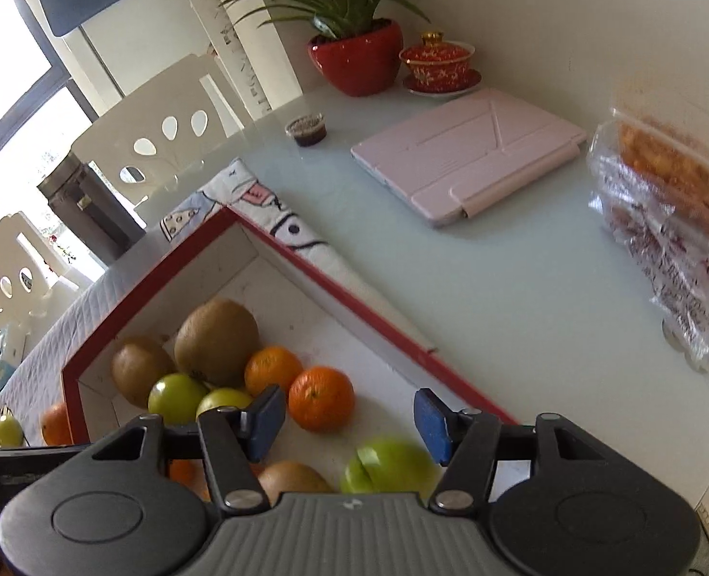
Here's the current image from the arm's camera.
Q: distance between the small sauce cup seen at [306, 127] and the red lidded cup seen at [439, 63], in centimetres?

~20.5 cm

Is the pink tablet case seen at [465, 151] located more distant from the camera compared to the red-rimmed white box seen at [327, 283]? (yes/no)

yes

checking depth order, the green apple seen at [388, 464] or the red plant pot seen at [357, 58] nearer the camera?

the green apple

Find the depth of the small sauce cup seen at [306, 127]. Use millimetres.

~467 mm

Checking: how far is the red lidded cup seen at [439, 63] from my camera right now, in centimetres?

~40.5 cm

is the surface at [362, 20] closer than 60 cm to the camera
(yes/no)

yes

